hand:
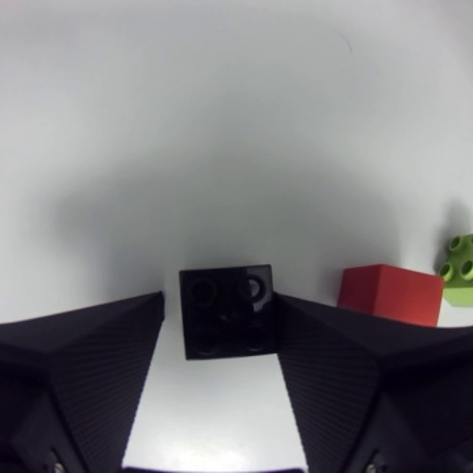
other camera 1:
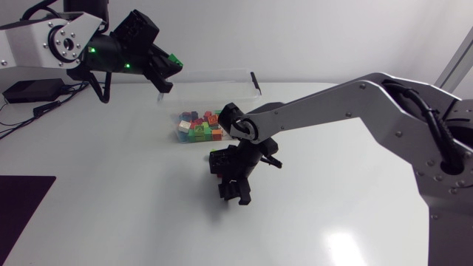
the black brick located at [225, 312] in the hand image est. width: 35 mm
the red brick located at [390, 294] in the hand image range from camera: 86 mm
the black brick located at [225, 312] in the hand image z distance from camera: 111 mm
